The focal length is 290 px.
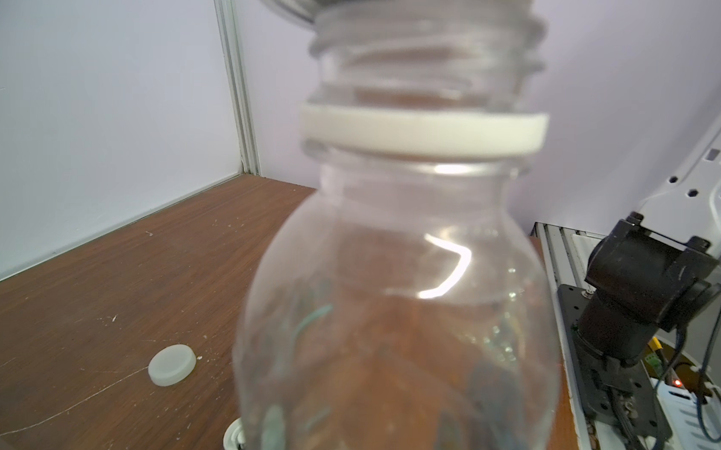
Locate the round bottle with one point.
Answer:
(396, 318)

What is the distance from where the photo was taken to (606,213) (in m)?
0.51

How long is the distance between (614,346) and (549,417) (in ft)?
0.35

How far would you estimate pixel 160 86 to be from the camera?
556 mm

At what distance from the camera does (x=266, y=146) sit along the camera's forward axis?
732 mm

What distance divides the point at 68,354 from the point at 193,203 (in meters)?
0.35

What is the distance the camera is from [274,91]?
2.172ft

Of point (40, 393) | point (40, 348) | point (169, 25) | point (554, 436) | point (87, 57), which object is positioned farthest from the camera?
point (169, 25)

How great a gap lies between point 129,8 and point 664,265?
771 mm

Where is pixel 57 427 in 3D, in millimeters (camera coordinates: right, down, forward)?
(-263, 164, 248)

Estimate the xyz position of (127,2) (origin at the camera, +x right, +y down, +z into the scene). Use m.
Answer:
(-0.366, -0.327, 0.487)

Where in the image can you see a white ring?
(423, 135)

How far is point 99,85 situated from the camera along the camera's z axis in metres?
0.48

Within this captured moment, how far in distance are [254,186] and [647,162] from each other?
759mm

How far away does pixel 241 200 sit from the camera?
0.63m

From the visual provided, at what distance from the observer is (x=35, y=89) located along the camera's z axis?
421mm

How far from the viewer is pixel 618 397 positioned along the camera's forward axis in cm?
26.5

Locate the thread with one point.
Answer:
(423, 47)

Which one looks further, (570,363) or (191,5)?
(191,5)

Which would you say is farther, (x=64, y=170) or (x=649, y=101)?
(x=64, y=170)
